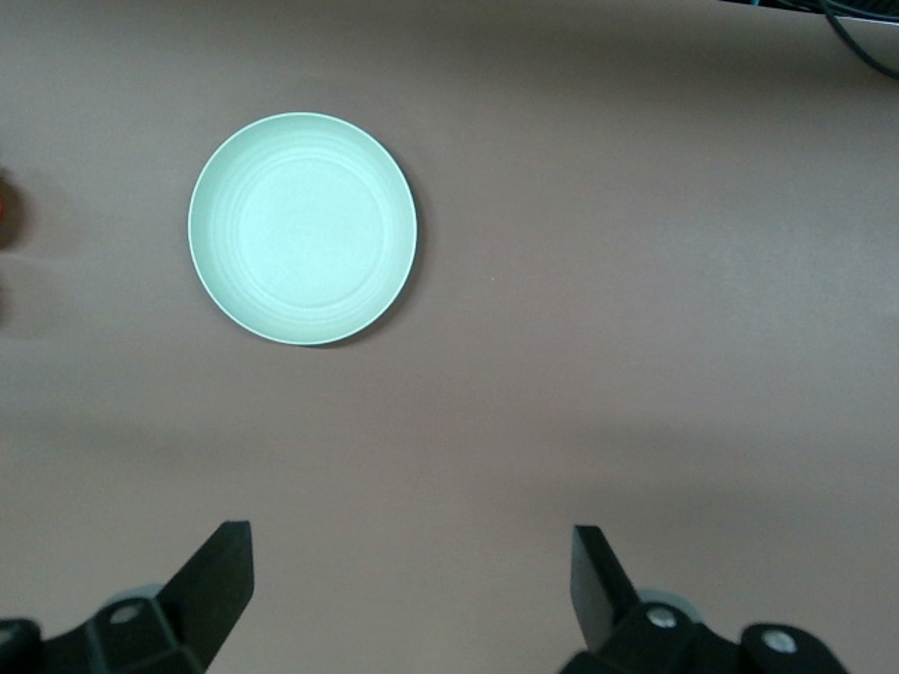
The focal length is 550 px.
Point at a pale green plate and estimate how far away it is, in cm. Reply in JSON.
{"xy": [301, 223], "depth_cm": 55.3}
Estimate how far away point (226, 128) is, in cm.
55.2
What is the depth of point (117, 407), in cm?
57.0
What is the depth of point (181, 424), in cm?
57.1
